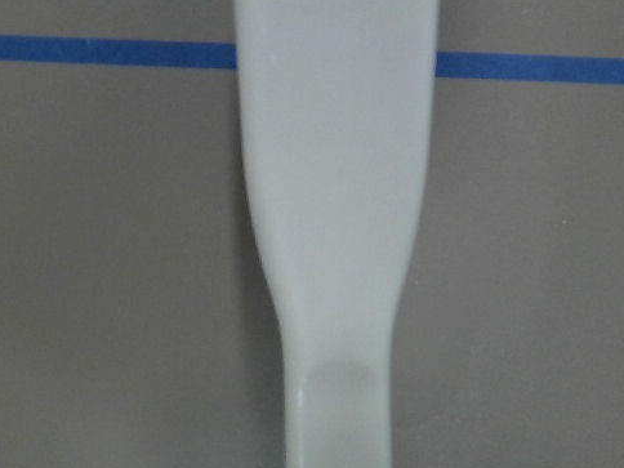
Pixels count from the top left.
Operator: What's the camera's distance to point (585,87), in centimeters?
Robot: 25.1 centimeters
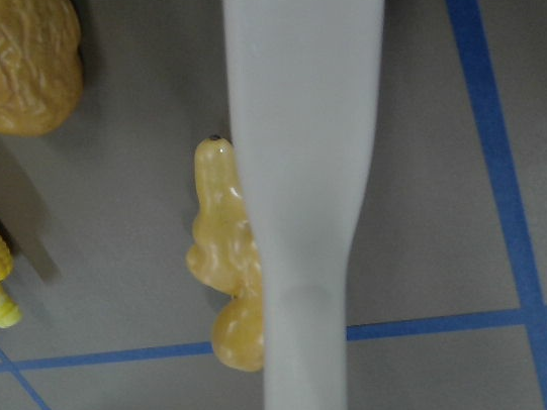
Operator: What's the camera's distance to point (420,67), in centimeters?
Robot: 18.2 centimeters
